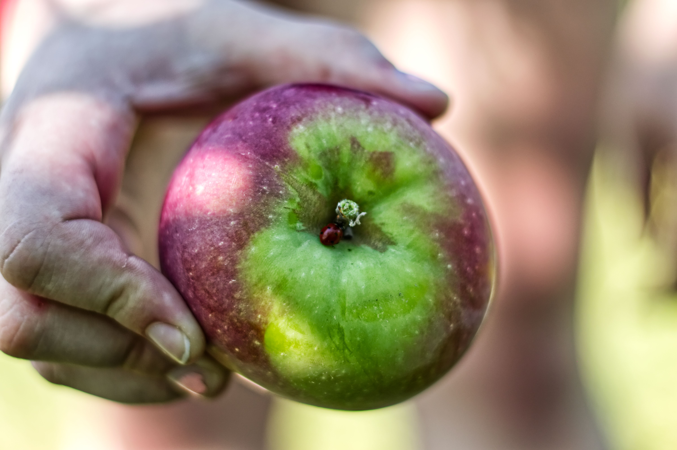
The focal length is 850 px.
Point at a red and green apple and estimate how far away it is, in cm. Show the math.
Location: (316, 282)
Opposite edges: (197, 139), (460, 355)
Size in the image = √((460 − 197)² + (355 − 139)²) = 340 px
True size ≈ 7.5 cm
Depth = focal length × true size / size in the image = 850 × 7.5 / 340 = 18.8 cm
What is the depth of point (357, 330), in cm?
18.0
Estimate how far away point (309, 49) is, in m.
0.242
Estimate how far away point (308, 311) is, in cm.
18.0
